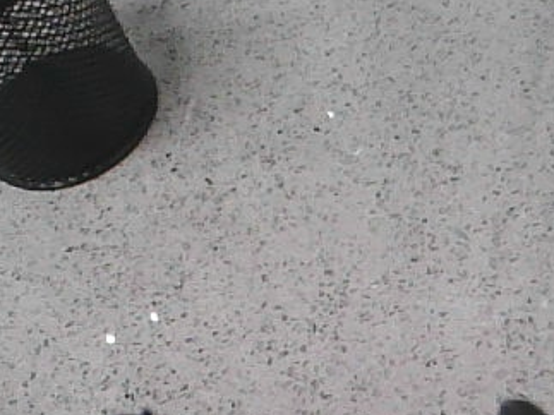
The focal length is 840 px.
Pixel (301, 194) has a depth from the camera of 33.0 centimeters.
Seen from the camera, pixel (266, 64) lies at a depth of 37.6 centimeters.
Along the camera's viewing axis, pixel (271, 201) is 33.2 centimeters out.
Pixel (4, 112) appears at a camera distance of 32.7 centimeters.
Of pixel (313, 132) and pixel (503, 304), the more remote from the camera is pixel (313, 132).
